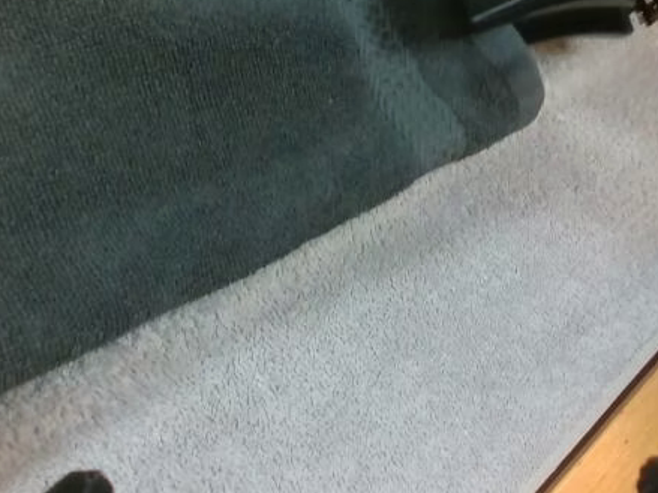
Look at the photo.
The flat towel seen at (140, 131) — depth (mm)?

around 319 millimetres

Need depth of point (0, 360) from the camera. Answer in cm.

around 28.0 centimetres

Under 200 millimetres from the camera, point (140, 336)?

no

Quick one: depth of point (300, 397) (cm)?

around 33.2 centimetres

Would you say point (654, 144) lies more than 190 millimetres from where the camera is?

yes

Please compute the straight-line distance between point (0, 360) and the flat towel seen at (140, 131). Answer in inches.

around 3.6 inches

